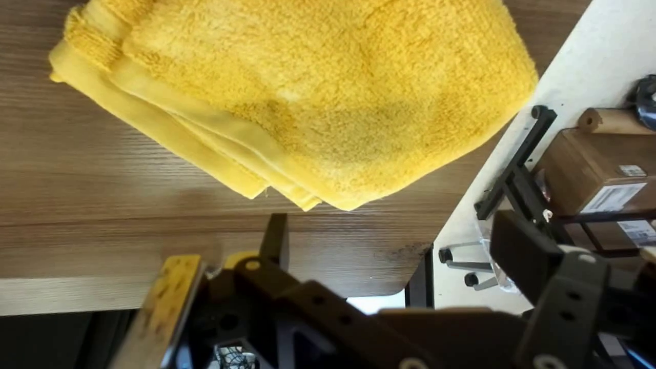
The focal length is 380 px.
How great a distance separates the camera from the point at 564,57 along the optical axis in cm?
92.9

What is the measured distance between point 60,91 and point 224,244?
0.541 ft

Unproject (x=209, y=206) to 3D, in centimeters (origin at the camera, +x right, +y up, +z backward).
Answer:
(-8.6, -1.5, -27.4)

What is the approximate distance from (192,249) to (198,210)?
56 millimetres

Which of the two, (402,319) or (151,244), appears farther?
(151,244)

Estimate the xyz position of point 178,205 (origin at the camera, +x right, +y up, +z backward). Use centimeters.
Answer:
(-10.6, -1.4, -26.7)

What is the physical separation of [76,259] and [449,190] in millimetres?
307

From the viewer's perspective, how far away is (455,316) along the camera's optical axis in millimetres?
94

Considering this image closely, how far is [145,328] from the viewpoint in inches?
3.42

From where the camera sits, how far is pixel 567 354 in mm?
72

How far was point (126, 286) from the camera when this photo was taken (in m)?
0.35

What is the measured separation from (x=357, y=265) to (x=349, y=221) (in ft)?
0.25

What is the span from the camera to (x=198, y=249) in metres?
0.32

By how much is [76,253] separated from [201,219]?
0.361ft

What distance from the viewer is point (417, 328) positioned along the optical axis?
0.09 meters

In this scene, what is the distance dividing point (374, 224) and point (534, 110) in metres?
0.93

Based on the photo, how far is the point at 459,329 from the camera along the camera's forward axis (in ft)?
0.29

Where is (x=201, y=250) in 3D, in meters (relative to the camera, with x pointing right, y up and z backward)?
(-0.107, -0.055, -0.317)

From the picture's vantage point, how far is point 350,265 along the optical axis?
0.38 metres
